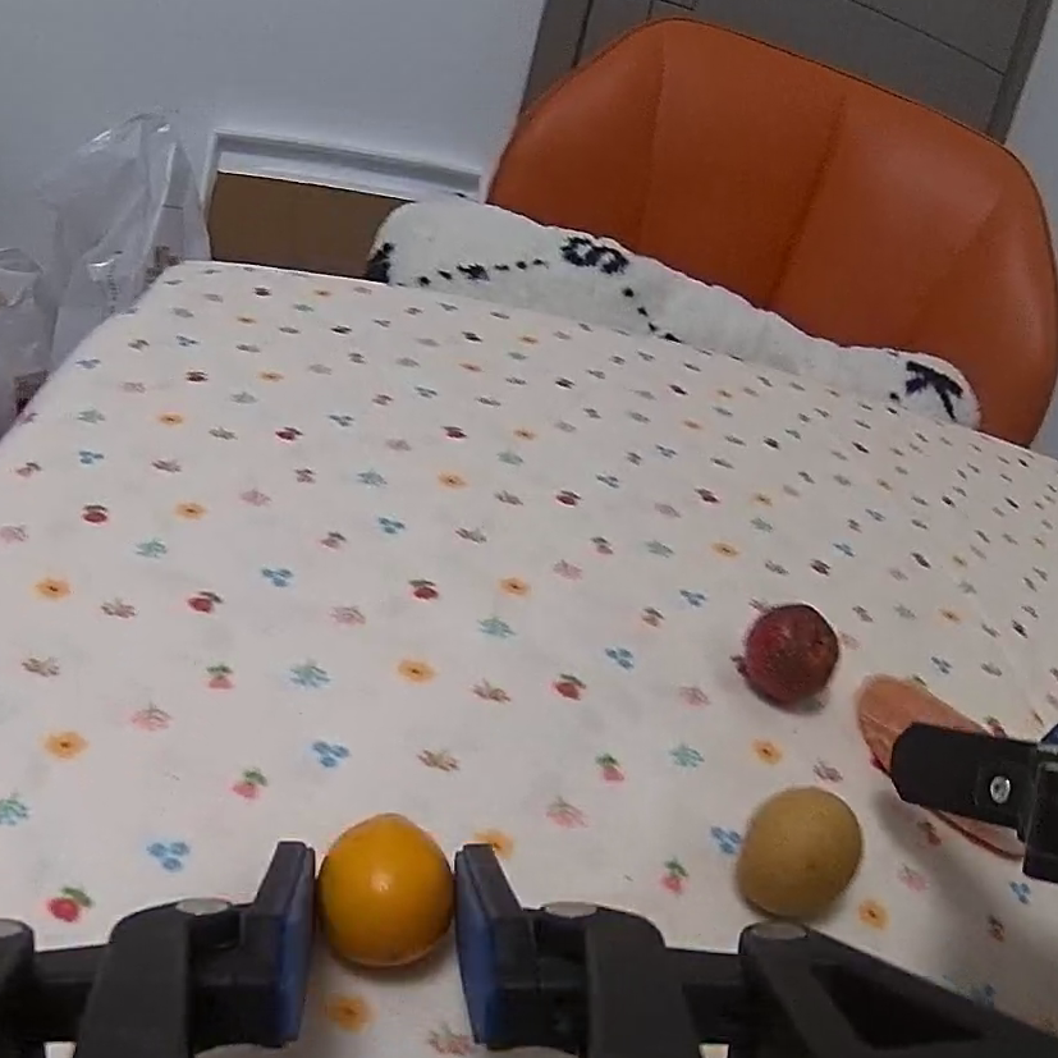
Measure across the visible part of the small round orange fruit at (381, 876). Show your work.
True size ≈ 2.5 cm
Endpoints: (367, 819), (403, 963)
Apparent size = √((403 − 367)² + (963 − 819)²) = 148 px
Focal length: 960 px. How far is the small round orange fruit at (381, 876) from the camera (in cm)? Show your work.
Depth = focal length × true size ÷ apparent size = 960 × 2.5 ÷ 148 = 16.2 cm
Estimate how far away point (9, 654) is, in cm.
20.2
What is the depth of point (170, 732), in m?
0.195
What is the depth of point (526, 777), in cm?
20.3
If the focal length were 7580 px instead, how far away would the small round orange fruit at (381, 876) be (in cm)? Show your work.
Depth = focal length × true size ÷ apparent size = 7580 × 2.5 ÷ 148 = 128.0 cm
